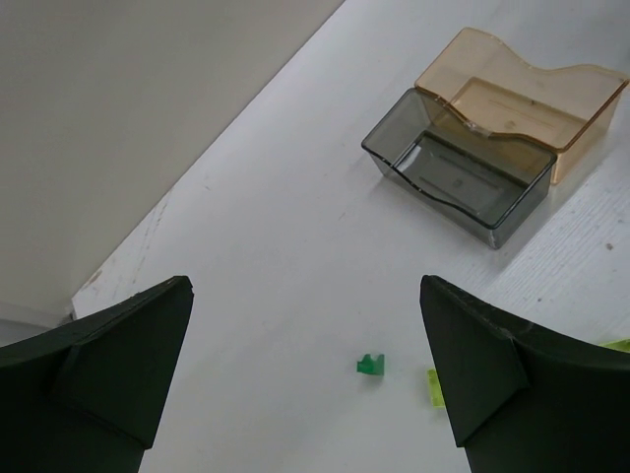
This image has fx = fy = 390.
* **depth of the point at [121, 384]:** 0.100 m.
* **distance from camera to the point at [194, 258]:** 0.528 m.
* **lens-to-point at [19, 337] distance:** 0.603 m.
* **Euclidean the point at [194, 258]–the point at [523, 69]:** 0.456 m.
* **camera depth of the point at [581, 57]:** 0.386 m.
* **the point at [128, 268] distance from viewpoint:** 0.583 m.
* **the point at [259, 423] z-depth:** 0.399 m.
